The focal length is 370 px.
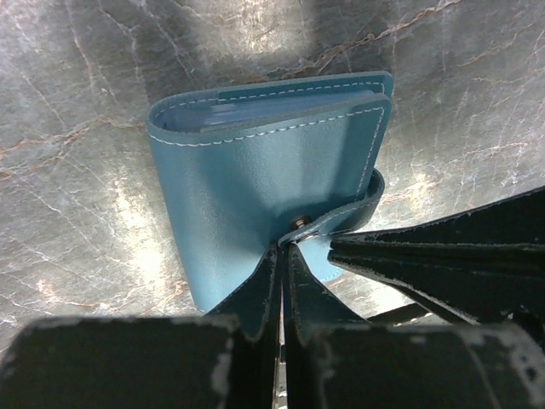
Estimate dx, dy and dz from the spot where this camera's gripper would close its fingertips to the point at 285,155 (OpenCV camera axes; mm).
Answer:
(0, -34, -35)

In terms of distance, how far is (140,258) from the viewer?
154 millimetres

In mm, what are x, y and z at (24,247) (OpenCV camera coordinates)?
(-87, 15, 132)

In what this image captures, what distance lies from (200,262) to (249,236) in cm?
2.2

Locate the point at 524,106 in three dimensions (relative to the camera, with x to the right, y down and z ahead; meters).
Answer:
(0.110, -0.043, 0.156)

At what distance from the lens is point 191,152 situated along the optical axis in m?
0.10

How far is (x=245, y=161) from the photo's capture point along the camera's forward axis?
110 millimetres

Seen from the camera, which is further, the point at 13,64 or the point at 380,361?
the point at 13,64

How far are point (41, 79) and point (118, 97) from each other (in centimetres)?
1.8

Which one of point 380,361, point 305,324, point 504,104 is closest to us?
point 380,361

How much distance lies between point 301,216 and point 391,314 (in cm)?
20.1

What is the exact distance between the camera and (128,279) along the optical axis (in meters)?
0.16

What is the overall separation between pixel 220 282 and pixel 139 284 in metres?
0.04

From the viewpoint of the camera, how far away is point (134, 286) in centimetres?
16.7

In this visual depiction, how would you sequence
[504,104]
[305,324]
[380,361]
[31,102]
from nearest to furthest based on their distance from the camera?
[380,361] < [305,324] < [31,102] < [504,104]

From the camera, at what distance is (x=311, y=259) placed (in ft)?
0.51

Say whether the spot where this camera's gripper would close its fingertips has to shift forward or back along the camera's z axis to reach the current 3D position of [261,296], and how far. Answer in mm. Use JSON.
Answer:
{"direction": "back", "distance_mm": 58}

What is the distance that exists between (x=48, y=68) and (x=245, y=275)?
0.10 m

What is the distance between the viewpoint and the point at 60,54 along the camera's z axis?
0.300 feet

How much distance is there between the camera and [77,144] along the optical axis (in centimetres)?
10.9

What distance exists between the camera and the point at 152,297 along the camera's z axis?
0.18m

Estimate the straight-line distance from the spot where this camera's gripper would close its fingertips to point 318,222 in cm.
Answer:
2.1

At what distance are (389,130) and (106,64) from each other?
3.95 inches

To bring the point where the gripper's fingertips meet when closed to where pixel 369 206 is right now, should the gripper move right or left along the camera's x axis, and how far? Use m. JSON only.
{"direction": "right", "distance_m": 0.034}

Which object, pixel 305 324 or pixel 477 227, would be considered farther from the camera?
pixel 477 227

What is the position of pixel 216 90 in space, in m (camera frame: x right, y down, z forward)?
(-0.016, -0.033, 0.107)

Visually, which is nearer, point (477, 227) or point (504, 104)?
point (477, 227)
